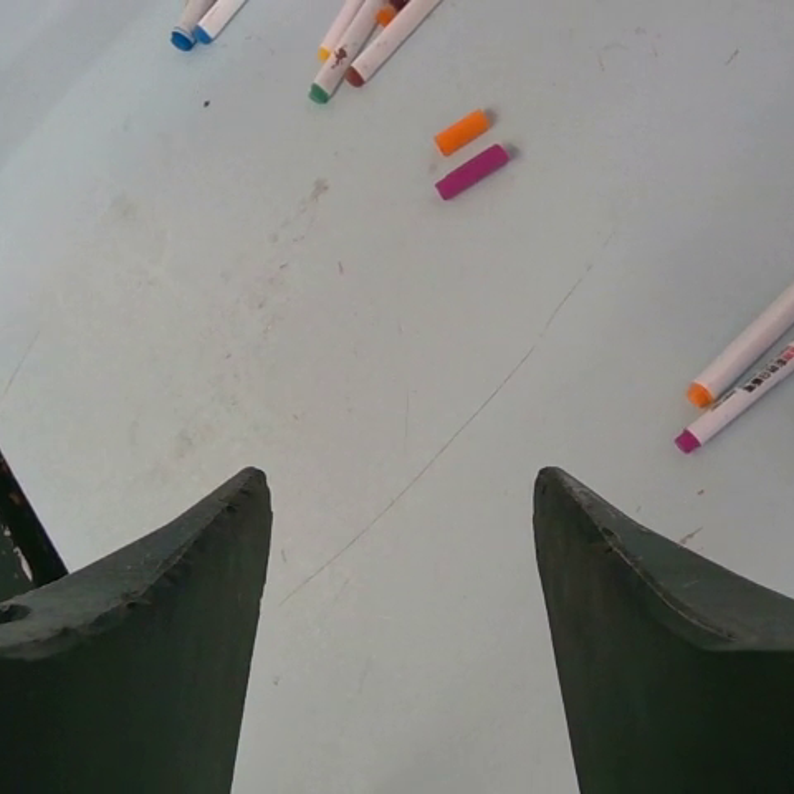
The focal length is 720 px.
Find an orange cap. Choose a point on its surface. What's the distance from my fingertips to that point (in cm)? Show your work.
Where the fingertips would meet: at (399, 484), depth ≈ 14.9 cm
Orange cap: at (472, 124), depth ≈ 39.6 cm
Forward = object depth - fingertip depth = 39.6 - 14.9 = 24.7 cm
Right of the fingertips ≈ 3.9 cm
Down from the fingertips ≈ -17.0 cm
Total distance = sqrt(forward^2 + right^2 + down^2) = sqrt(24.7^2 + 3.9^2 + (-17.0)^2) = 30.2 cm
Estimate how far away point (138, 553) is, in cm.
9.9
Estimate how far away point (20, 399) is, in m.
0.467
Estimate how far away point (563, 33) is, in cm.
40.0
